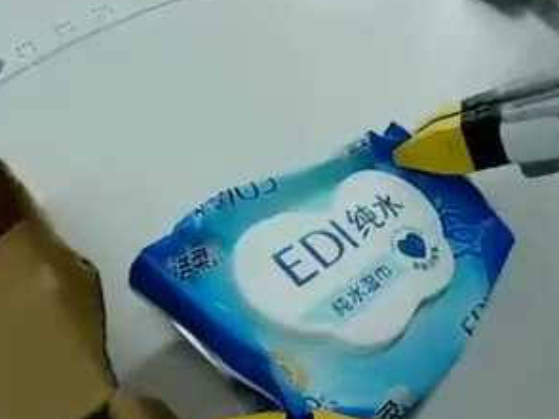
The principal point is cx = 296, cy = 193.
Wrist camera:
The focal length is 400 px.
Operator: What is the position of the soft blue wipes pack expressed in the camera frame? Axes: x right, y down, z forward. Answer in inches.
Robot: [0.4, 0.8, 5.7]
